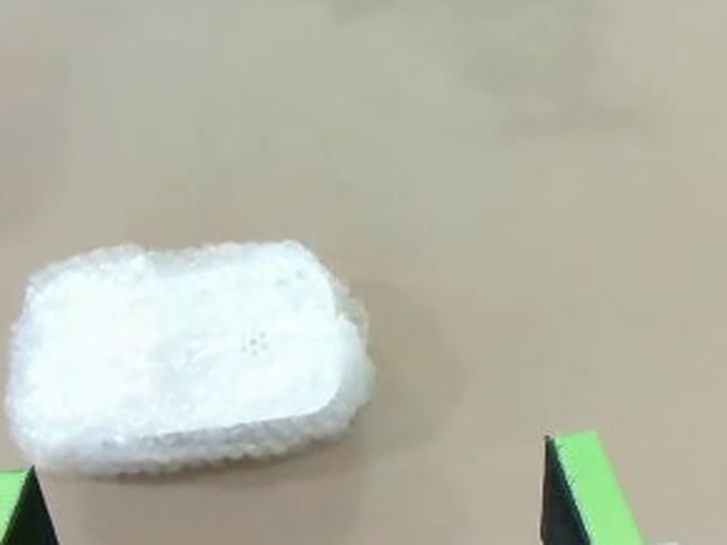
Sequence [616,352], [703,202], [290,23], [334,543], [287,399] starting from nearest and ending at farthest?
[287,399]
[334,543]
[616,352]
[703,202]
[290,23]

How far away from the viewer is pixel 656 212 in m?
0.453

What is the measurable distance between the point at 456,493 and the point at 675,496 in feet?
0.338

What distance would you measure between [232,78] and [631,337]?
25.8cm

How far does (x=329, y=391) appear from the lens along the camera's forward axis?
0.370 meters

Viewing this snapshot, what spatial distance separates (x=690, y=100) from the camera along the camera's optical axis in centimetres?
47.8

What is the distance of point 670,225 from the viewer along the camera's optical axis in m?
0.450

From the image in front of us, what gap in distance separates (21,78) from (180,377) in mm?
250

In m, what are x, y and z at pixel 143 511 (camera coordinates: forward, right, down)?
(0.406, -0.101, 0.113)

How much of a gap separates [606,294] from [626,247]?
2.8 centimetres

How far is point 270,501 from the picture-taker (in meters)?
0.406

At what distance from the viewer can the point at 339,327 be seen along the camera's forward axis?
0.378 metres

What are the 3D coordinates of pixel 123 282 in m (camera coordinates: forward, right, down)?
(0.381, -0.103, 0.005)

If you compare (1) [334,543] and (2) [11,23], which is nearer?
(1) [334,543]

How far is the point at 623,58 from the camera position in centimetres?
49.1

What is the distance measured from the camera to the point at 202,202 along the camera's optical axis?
1.534 feet

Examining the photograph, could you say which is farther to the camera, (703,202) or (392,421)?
(703,202)

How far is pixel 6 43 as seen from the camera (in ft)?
1.706

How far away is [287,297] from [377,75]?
0.553 feet

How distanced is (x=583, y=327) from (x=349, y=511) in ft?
0.465

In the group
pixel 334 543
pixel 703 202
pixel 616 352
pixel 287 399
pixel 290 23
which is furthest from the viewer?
pixel 290 23

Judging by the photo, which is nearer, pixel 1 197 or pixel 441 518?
pixel 441 518

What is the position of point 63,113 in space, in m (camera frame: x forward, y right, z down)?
(0.496, -0.172, -0.091)
